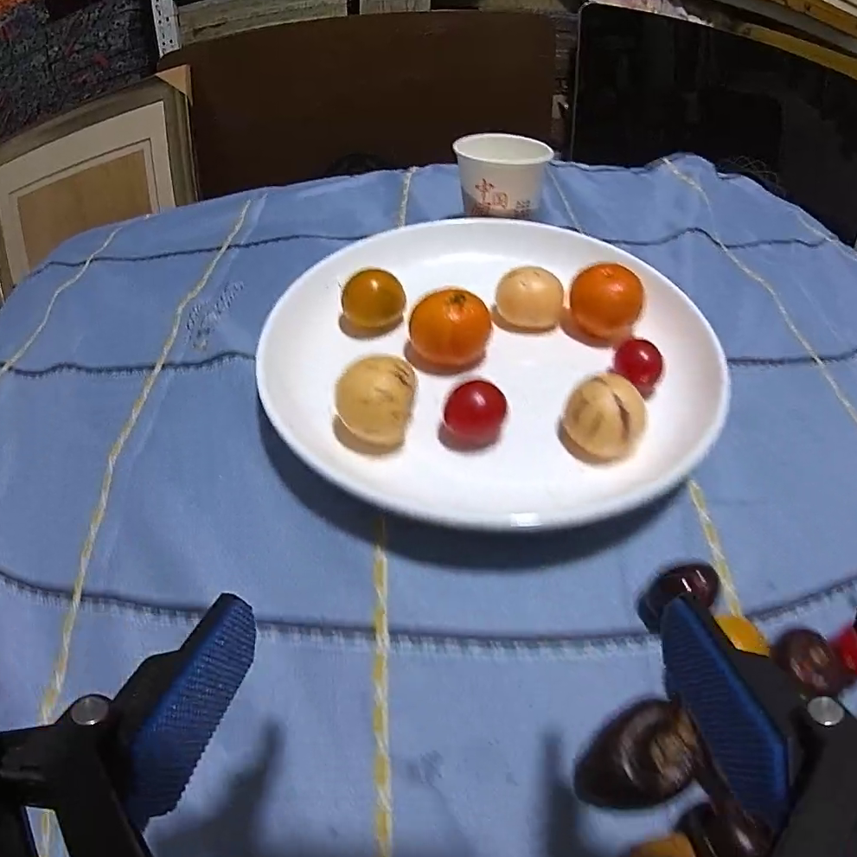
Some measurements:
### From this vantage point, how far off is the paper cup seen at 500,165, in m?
0.330 meters

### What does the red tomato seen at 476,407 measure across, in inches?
1.1 inches

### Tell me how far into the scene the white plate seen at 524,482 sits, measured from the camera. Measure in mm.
249 millimeters

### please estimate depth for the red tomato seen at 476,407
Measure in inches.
9.7 inches

